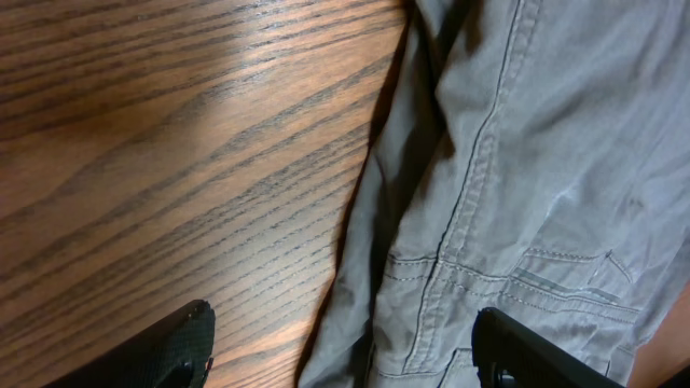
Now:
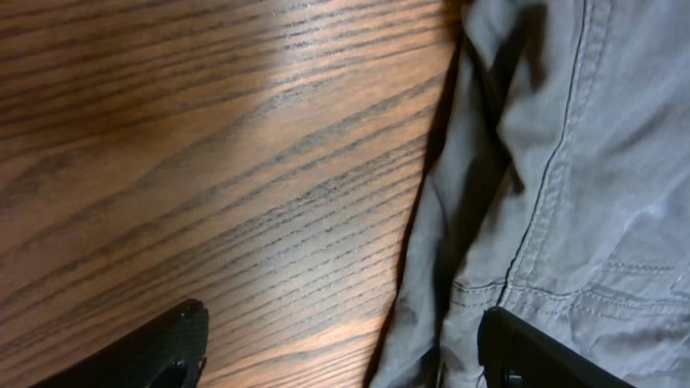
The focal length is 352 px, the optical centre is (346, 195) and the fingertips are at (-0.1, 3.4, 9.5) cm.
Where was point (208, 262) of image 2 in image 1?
[148, 269]
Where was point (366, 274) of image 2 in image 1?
[317, 268]
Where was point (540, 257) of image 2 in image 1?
[470, 233]
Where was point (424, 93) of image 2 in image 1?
[359, 82]
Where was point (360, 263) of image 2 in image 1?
[311, 258]
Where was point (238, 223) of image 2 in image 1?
[177, 226]
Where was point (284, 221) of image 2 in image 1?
[226, 220]
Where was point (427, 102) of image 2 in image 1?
[363, 92]
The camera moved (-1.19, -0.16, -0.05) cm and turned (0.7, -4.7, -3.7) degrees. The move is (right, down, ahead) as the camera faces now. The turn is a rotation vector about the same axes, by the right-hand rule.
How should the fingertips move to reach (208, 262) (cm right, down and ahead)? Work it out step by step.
Match in image 1: (148, 269)
Lens distortion: small, but the shift is too small to rely on once the turn is undone
Depth by eye ≈ 14.6 cm
Right of the camera = (x − centre x) × depth / focal length = (208 − 346) × 14.6 / 352 = -5.7 cm
Down from the camera = (y − centre y) × depth / focal length = (262 − 195) × 14.6 / 352 = 2.8 cm
Offset = (right, down, depth) − fingertips = (-5.7, 2.8, 14.6) − (-0.1, 3.4, 9.5) = (-5.6, -0.6, 5.1) cm
Would closing now pinch that exact spot? no
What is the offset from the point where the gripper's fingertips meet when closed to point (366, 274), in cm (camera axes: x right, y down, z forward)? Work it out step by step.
Match in image 1: (317, 268)
Lens distortion: small
Corrected for the turn = (317, 268) rotated by (-0.7, 4.7, 3.7) degrees = (341, 271)
Shift in x = 341 − 366 = -25 px
Pixels from centre = 341 − 346 = -5 px
Depth = (focal length × move right − pixels from centre × move ahead) / shift = (352 × (-1.19) − (-5) × (-0.05)) / (-25) = (-418.88 − 0.25) / (-25) = -419.13 / (-25) = 16.8 cm
Right of the camera = (x − centre x) × depth / focal length = (366 − 346) × 16.8 / 352 = 1.0 cm
Down from the camera = (y − centre y) × depth / focal length = (274 − 195) × 16.8 / 352 = 3.8 cm
Offset = (right, down, depth) − fingertips = (1.0, 3.8, 16.8) − (-0.1, 3.4, 9.5) = (1.1, 0.4, 7.3) cm
Would closing now pinch that exact spot? no
